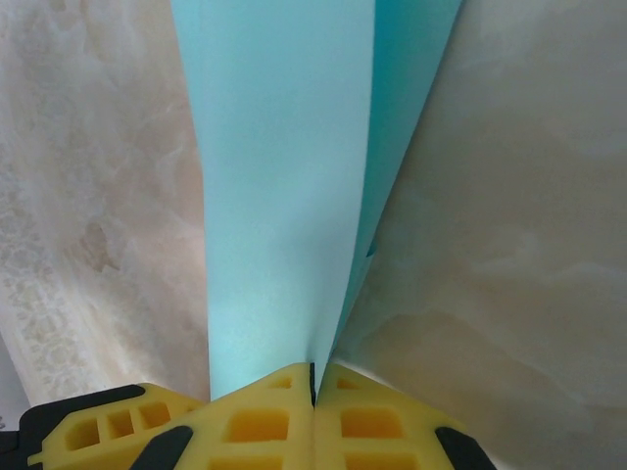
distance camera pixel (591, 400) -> 6.6 centimeters.
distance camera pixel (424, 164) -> 7.3 centimeters.
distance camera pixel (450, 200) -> 7.2 centimeters.
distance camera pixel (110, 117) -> 14.7 centimeters.
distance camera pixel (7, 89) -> 21.6 centimeters.
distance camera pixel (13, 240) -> 32.8 centimeters.
